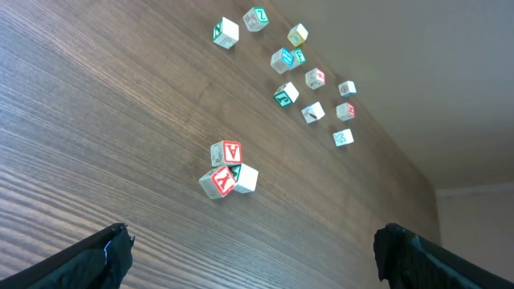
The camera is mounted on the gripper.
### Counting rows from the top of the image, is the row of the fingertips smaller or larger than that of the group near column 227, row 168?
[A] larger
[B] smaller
A

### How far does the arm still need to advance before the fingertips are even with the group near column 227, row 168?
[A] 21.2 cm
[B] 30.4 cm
A

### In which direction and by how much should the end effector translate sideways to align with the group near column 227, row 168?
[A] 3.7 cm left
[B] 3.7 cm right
A

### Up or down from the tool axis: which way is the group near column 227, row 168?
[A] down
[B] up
A

